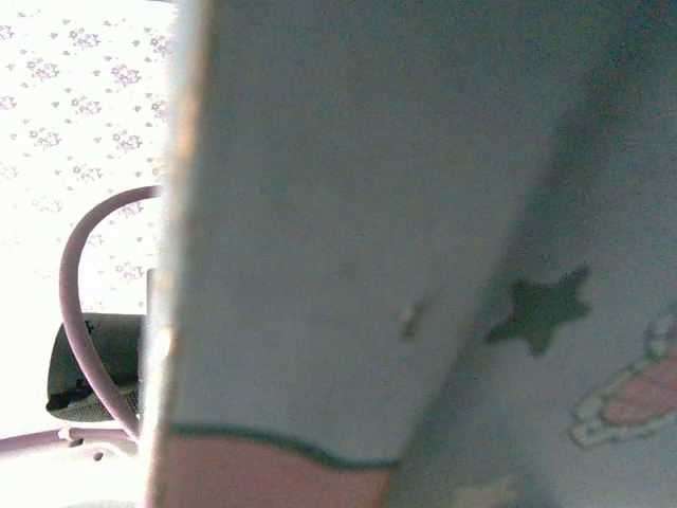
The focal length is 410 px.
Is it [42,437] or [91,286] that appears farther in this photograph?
[91,286]

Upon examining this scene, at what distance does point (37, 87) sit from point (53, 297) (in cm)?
35.7

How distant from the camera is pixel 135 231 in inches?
28.77

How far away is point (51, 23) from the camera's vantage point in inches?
27.10

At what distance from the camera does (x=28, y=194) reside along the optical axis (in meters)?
0.692

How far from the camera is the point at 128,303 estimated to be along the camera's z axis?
0.728 m

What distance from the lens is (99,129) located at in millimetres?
714

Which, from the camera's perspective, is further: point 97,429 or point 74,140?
point 74,140

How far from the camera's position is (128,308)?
728 millimetres

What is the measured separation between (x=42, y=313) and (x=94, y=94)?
38.7 cm

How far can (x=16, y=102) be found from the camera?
683 millimetres

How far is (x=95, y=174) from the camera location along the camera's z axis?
71.4cm

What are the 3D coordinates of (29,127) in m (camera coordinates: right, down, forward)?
(-0.525, -0.212, 0.689)

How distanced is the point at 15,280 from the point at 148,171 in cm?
28.6

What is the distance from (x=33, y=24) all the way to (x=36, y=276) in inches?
16.56

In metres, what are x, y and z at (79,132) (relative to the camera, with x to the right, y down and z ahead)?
(-0.450, -0.208, 0.707)
